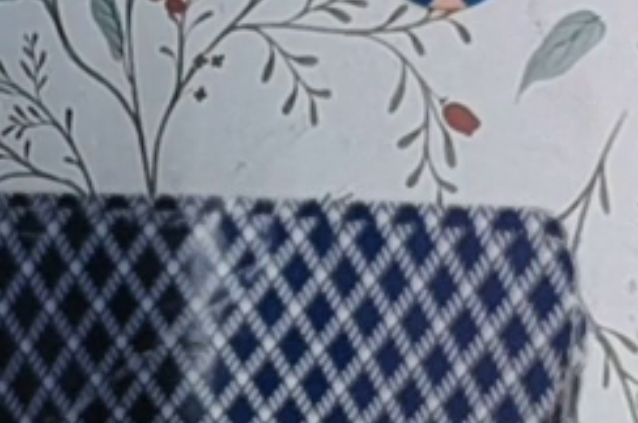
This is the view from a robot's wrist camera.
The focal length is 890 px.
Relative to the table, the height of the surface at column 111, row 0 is 0 millimetres.
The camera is 234 millimetres above the table.
